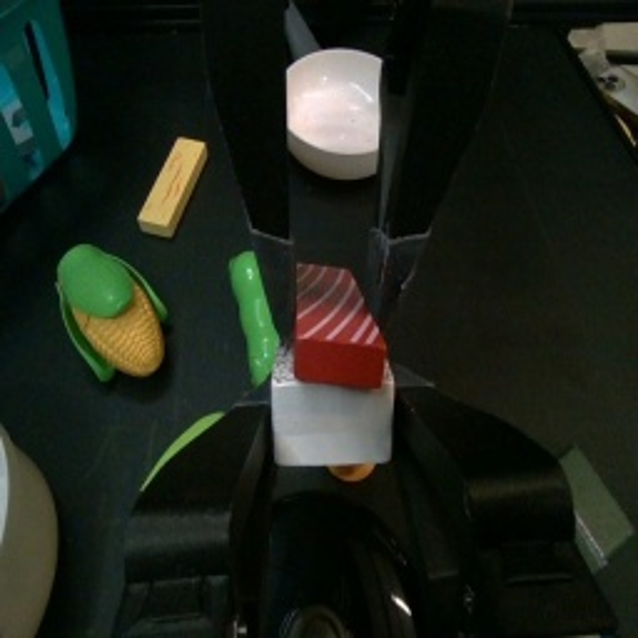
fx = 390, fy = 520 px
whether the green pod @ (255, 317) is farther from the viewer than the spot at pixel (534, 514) Yes.
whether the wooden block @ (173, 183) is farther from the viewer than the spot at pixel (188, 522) Yes.
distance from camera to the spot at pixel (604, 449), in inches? Approximately 9.2 inches.
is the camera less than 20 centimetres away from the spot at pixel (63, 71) No.
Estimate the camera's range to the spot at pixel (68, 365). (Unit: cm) Approximately 24.6 centimetres.
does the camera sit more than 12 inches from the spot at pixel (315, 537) No.
